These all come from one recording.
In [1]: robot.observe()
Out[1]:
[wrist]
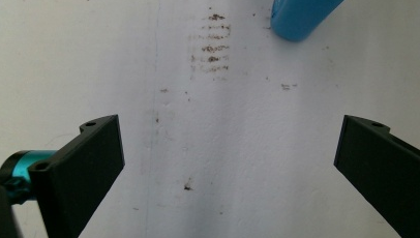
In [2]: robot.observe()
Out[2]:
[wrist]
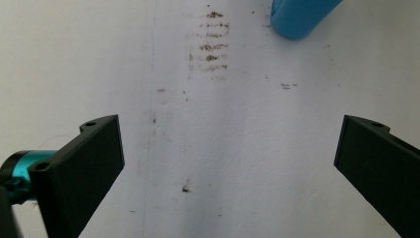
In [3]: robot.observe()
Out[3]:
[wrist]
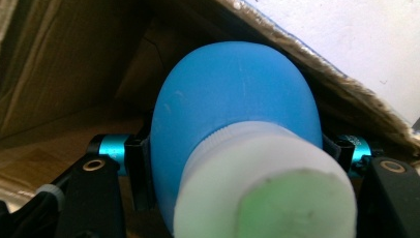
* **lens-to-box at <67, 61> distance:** 117 mm
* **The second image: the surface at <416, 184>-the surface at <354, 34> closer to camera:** the surface at <416, 184>
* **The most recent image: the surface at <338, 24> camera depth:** 225 mm
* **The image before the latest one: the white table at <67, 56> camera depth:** 233 mm
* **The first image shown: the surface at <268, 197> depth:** 228 mm
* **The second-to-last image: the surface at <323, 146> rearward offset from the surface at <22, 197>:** 158 mm
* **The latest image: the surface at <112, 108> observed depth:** 205 mm
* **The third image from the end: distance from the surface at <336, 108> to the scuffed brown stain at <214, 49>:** 140 mm
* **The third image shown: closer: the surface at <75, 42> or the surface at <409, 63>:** the surface at <75, 42>
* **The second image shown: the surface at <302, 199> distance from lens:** 222 mm
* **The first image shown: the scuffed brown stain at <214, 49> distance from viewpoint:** 236 mm
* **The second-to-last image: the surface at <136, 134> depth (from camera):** 228 mm
